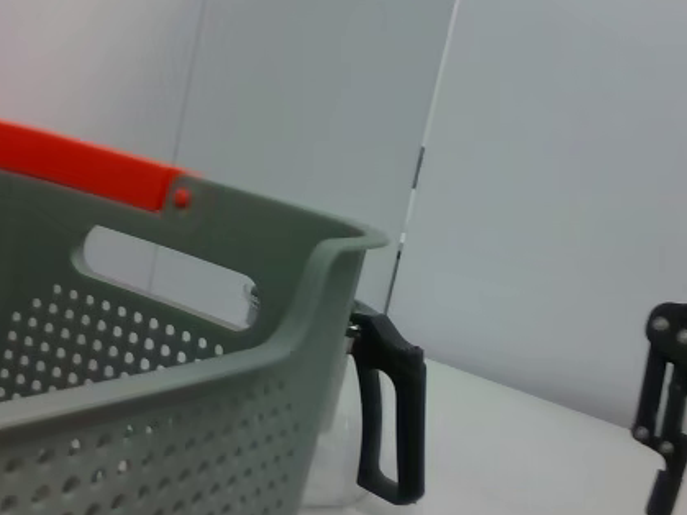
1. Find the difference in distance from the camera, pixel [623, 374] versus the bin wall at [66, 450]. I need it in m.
0.659 m
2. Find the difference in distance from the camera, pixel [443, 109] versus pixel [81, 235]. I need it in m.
0.496 m
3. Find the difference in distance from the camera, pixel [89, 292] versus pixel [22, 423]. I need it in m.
0.258 m
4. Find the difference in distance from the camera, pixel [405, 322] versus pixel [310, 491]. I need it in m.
0.428 m
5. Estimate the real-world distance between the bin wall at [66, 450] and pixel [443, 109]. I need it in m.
0.775 m
